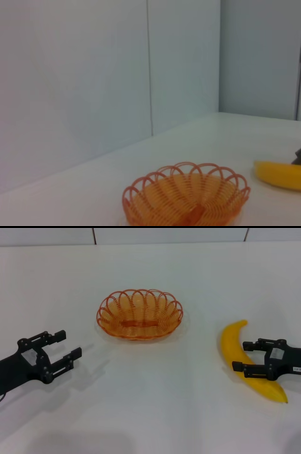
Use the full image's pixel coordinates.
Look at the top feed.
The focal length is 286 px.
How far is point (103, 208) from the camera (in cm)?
41.4
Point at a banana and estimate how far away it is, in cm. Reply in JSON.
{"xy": [278, 174], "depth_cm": 44.2}
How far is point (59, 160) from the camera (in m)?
0.533
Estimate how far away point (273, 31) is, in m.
0.841
